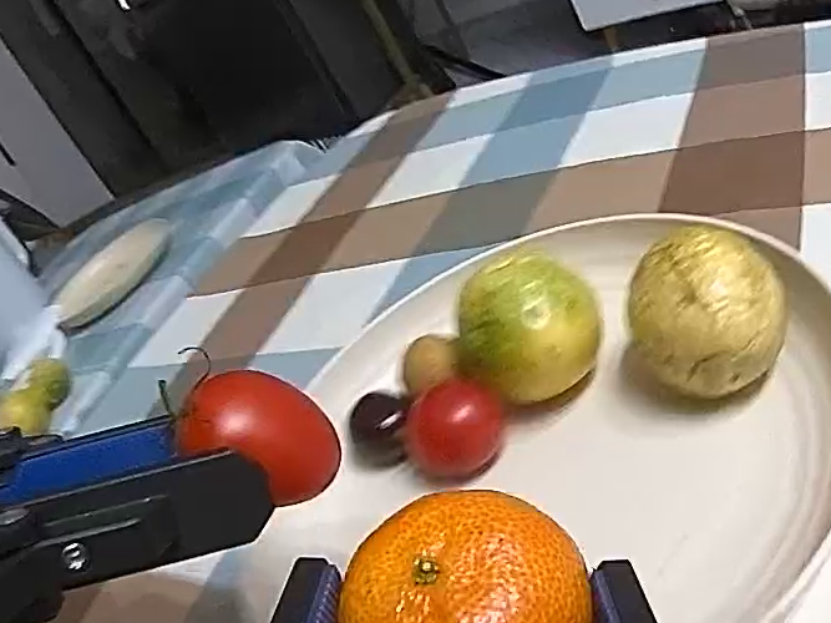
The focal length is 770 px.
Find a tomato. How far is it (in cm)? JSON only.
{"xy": [242, 409], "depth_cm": 14.8}
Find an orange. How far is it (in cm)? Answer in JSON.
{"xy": [464, 617], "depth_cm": 10.4}
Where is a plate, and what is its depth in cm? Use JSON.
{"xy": [726, 500], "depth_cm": 20.2}
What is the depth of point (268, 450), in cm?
15.0
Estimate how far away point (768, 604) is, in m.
0.161
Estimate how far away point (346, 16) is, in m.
2.099
